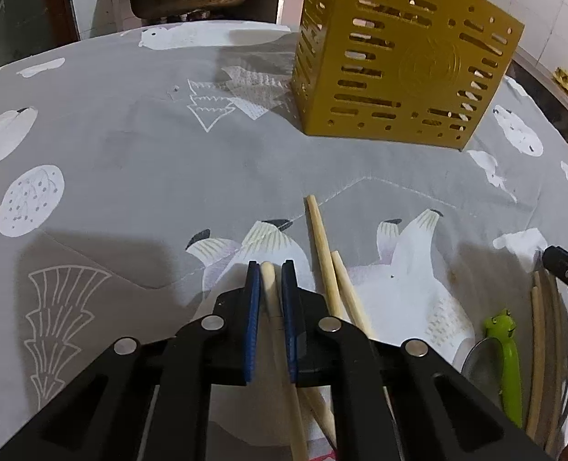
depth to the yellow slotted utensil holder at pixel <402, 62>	13.9cm
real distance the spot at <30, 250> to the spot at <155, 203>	8.6cm
